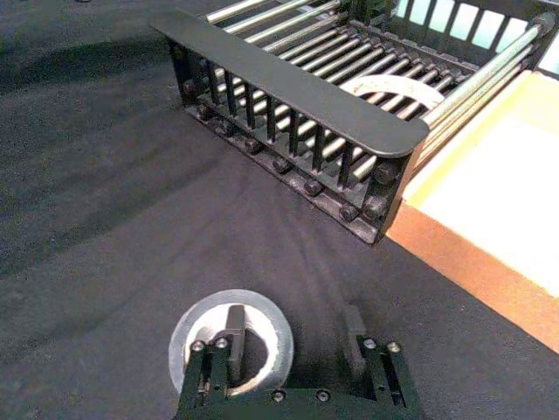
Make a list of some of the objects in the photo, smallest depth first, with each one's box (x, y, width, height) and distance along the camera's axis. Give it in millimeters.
- black metal dish rack: [151, 0, 408, 244]; 185 mm
- cardboard box: [389, 71, 170, 282]; 241 mm
- white ring: [340, 74, 105, 35]; 293 mm

